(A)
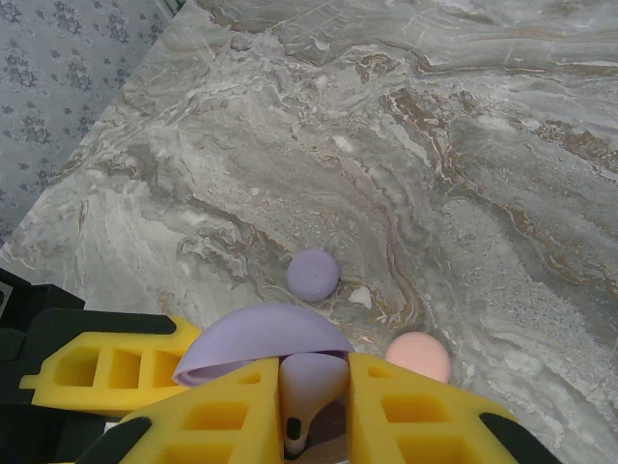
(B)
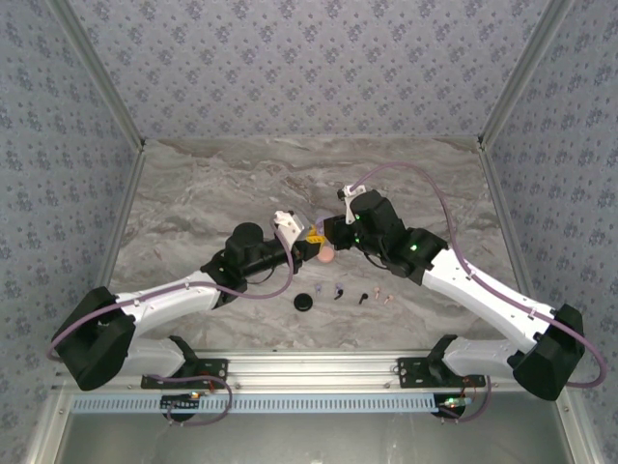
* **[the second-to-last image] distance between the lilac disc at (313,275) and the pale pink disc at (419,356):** 11.3 centimeters
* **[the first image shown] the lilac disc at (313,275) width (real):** 4.9 centimeters
